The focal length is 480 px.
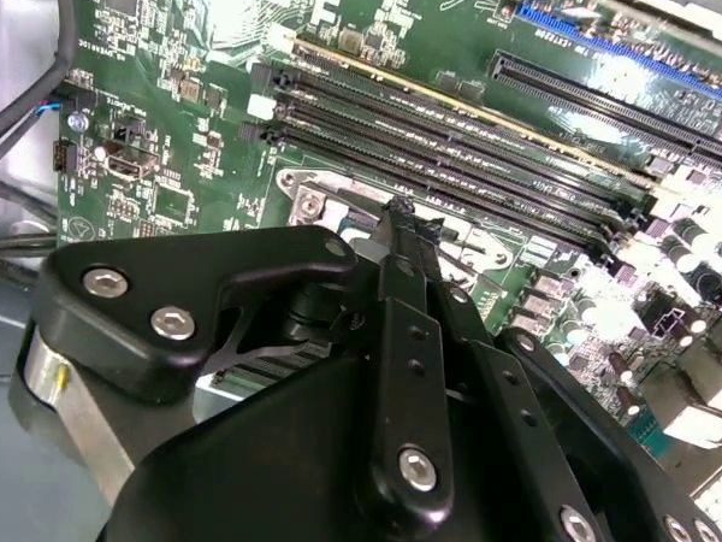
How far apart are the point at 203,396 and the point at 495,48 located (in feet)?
0.669

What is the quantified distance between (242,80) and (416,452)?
15.7 centimetres

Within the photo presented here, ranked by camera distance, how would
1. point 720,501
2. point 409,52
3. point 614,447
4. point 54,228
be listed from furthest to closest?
point 54,228 > point 720,501 > point 409,52 > point 614,447

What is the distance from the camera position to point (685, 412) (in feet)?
0.632

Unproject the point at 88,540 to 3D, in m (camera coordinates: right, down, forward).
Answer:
(-0.100, 0.099, 0.174)

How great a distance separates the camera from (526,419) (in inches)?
3.31

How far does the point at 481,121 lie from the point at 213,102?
101mm

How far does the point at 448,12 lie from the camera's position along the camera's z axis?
0.159 m

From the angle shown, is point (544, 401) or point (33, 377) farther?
point (544, 401)

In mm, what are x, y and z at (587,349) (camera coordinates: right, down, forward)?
(104, 36, 217)

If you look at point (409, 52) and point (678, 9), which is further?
point (409, 52)

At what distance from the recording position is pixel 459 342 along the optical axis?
0.340ft

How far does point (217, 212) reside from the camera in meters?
0.206

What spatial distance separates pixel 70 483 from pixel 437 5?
22.5 cm

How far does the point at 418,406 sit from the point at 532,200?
13.4 cm

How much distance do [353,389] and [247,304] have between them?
0.028m

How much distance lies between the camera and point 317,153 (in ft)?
0.605

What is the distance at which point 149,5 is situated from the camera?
0.555 feet

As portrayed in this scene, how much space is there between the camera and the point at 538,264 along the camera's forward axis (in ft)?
0.656

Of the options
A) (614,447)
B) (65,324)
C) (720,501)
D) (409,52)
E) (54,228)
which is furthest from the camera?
(54,228)

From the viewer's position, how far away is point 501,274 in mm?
204

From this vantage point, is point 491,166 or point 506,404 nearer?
point 506,404

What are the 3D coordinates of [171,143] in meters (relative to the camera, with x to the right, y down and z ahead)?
(-0.077, -0.051, 0.193)
